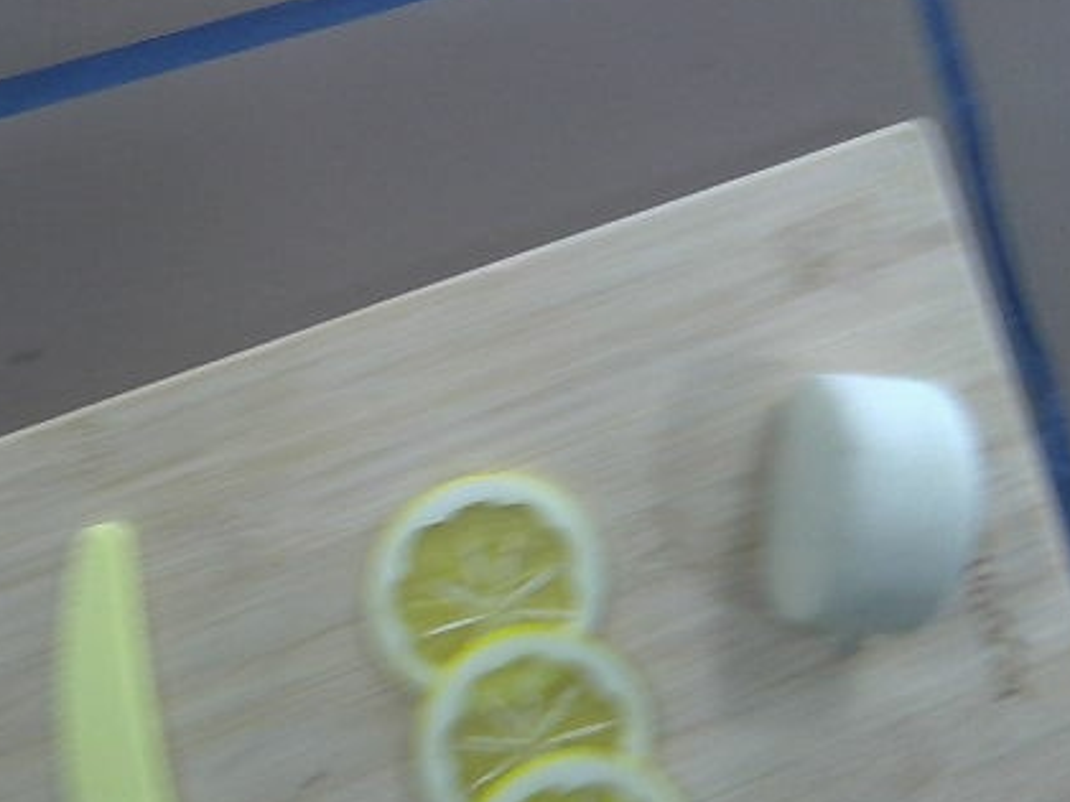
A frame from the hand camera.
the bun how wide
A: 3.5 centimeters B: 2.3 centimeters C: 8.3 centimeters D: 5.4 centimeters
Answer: D
